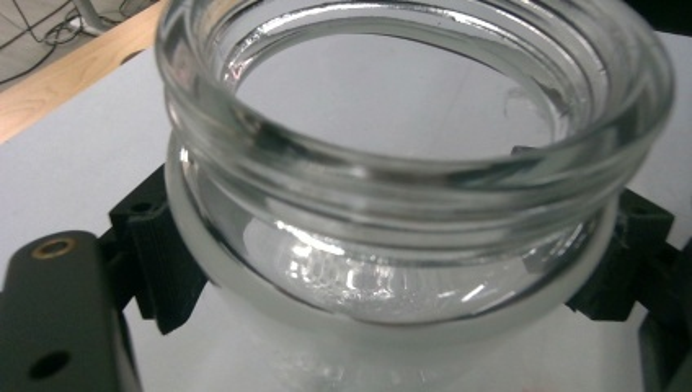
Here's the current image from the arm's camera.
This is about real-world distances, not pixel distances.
how far between pixel [64, 170] and pixel [13, 167]
The 3D distance between pixel [64, 170] and pixel [13, 167] comes to 3.7 centimeters.

Please report the distance between the lens and pixel [193, 260].
The estimated depth of pixel [193, 260] from the camera is 8.5 centimeters.

Pixel [13, 167] is it farther from camera than pixel [149, 190]?
Yes.

Looking at this photo, what's the depth of pixel [116, 299]?
From the viewpoint of this photo, pixel [116, 299] is 6.4 centimeters away.

How much distance separates the camera from pixel [64, 170]?
The camera sees pixel [64, 170] at a depth of 25.1 centimeters.

What's the distance between pixel [346, 327] and pixel [193, 260]?
As the crow flies, pixel [346, 327] to pixel [193, 260] is 4.2 centimeters.

